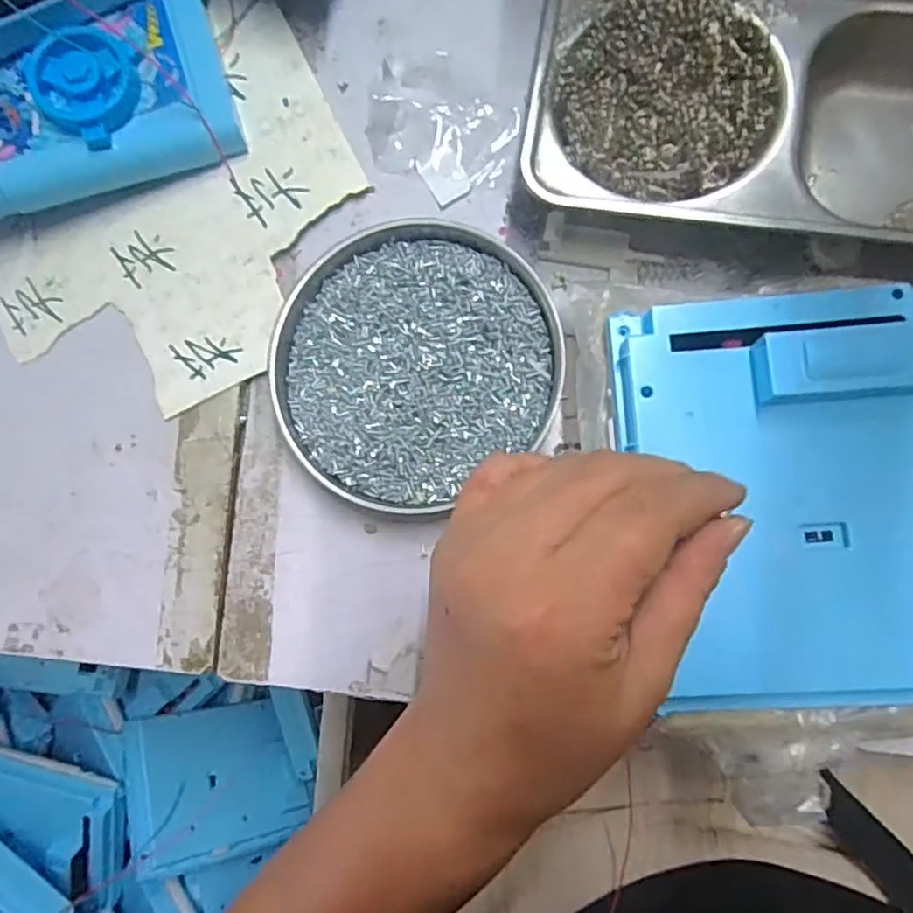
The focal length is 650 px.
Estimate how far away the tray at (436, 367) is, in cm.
31.4
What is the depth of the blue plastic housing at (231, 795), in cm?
59.0
